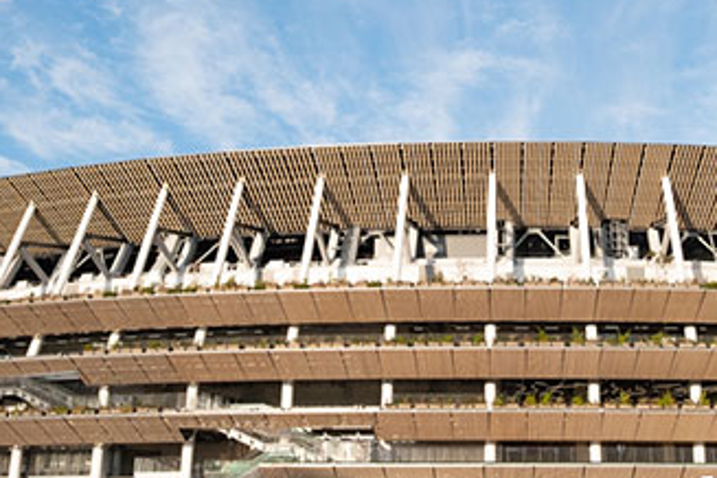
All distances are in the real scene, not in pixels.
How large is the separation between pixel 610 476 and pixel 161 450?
78.1 ft

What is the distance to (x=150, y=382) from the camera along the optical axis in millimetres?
55029

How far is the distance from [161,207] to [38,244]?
12.3 meters

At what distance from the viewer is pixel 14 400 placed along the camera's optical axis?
58.5 meters

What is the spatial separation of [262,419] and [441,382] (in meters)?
8.86

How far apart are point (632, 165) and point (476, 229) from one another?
1004 cm

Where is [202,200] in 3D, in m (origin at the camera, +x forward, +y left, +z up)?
(57.15, 8.09, 2.13)

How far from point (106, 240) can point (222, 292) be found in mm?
14160

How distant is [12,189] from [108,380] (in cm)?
1241

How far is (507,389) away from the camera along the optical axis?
174 feet

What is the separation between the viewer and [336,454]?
47.2 m

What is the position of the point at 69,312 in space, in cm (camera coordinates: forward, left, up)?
(5498, 1412, -349)

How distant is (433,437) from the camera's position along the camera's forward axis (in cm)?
5013

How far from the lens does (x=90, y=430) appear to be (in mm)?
54543

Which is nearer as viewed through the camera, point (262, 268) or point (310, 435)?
point (310, 435)

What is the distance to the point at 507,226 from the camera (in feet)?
181

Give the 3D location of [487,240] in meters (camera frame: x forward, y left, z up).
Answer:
(54.22, -6.79, -0.06)

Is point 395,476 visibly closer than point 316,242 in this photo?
Yes

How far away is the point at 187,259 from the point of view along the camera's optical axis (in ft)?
195

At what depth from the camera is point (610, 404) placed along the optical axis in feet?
159
